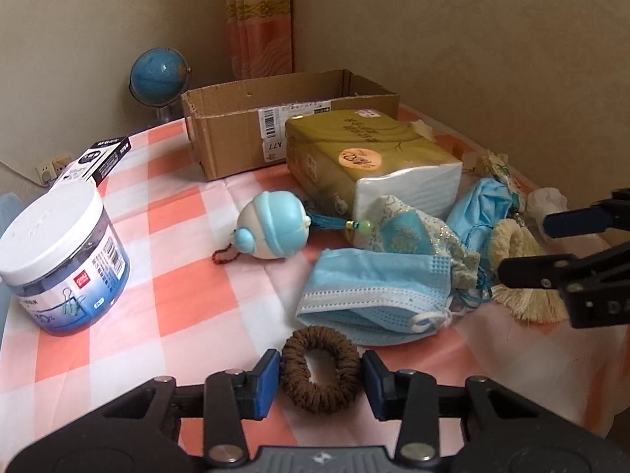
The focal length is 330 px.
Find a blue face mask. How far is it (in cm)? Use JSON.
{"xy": [380, 298], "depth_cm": 16.7}
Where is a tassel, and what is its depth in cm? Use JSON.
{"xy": [538, 306], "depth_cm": 19.2}
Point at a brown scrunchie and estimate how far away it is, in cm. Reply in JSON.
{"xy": [319, 399], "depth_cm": 13.9}
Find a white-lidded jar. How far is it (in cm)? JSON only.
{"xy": [61, 257], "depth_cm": 15.2}
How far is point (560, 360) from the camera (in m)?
0.17
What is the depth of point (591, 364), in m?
0.16
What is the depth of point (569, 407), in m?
0.14
